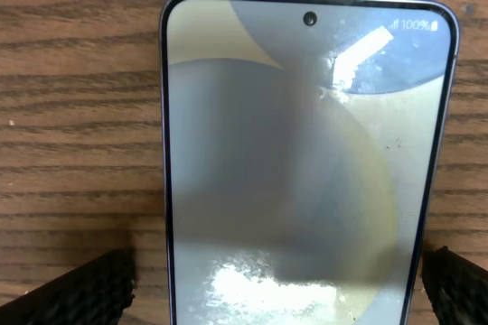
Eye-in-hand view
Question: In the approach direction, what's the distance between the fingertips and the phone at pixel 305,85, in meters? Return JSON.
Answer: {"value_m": 0.006}

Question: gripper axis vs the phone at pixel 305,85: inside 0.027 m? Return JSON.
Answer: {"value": false}

